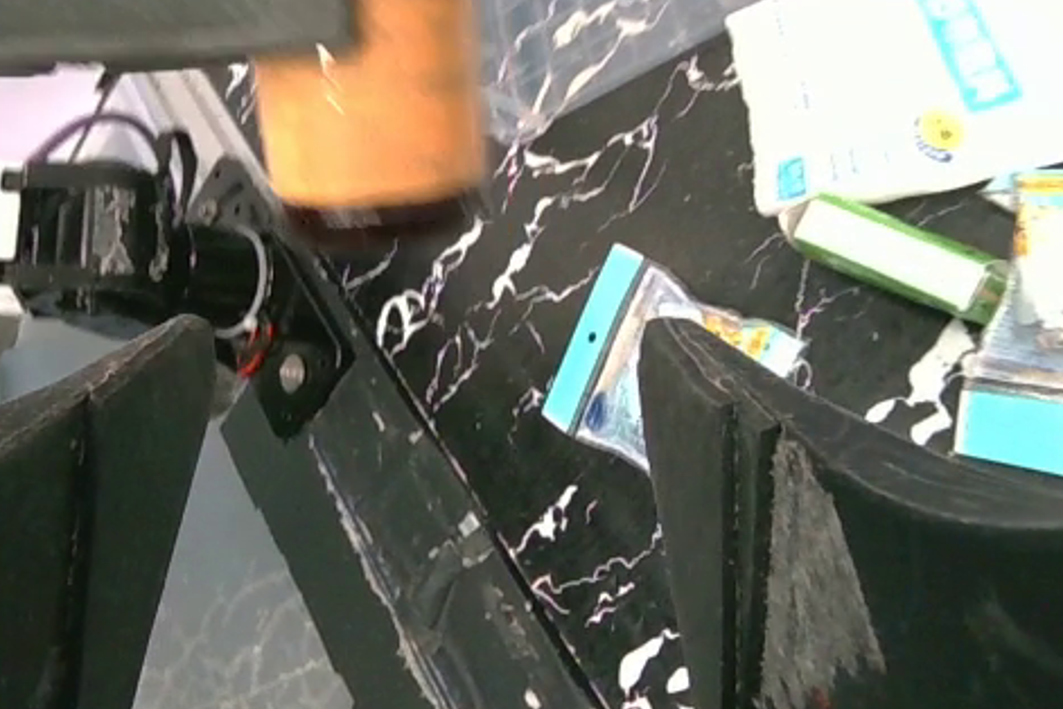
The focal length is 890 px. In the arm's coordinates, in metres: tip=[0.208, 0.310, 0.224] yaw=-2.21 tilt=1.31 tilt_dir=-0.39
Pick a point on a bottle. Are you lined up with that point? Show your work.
Bottle: pixel (373, 127)
Where the gripper would land, going straight down: (860, 427)
Gap right in the picture ≈ -0.001 m
Gap up in the picture ≈ 0.034 m
Picture right, in the arm's axes = (cos(yaw), sin(yaw)) = (cos(-2.21), sin(-2.21)) = (-0.597, -0.803)
Picture up, in the arm's axes = (-sin(yaw), cos(yaw)) = (0.803, -0.597)
Move = gap right × picture right + gap up × picture up = -0.001 × (-0.597, -0.803) + 0.034 × (0.803, -0.597) = (0.028, -0.019) m
New position = tip + move = (0.208, 0.310) + (0.028, -0.019) = (0.236, 0.291) m
Distance to move = √(0.028² + (-0.019)²) = 0.034 m
Lined up (within 0.02 m)? 0.034 ≥ 0.02, so no
